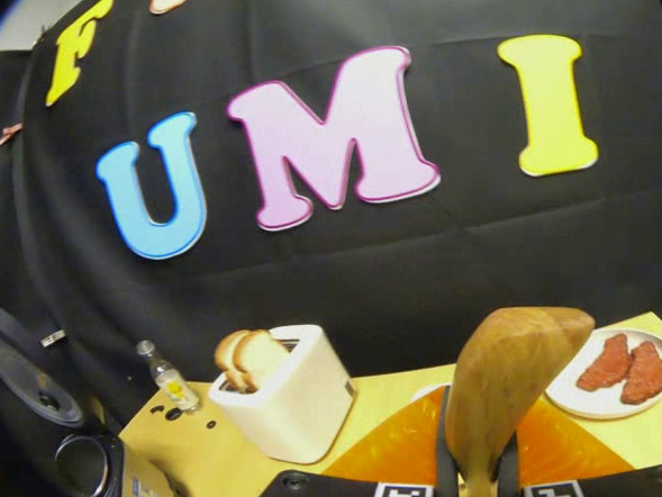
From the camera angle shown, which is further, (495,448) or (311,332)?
(311,332)

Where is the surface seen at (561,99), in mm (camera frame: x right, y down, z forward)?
(416, -330, 529)

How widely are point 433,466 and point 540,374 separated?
0.042 meters

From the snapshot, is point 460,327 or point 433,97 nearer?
point 433,97

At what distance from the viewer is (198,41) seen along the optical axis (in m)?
0.655

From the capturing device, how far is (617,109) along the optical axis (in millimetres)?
502

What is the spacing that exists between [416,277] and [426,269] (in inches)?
1.02

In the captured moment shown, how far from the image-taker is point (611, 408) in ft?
1.021

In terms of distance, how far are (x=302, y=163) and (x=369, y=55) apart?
0.848ft

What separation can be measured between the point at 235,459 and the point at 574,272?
0.765 m

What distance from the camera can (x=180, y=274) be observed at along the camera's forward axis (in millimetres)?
779

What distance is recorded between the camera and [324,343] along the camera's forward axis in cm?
55.0

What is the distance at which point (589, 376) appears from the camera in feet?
1.245

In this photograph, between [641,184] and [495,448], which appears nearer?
[495,448]

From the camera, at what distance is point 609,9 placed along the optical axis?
0.442 metres

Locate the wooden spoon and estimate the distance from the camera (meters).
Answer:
(502, 382), 0.077 meters

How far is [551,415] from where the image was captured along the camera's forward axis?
3.63 inches

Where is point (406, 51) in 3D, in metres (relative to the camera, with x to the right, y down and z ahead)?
(0.108, -0.413, 0.572)
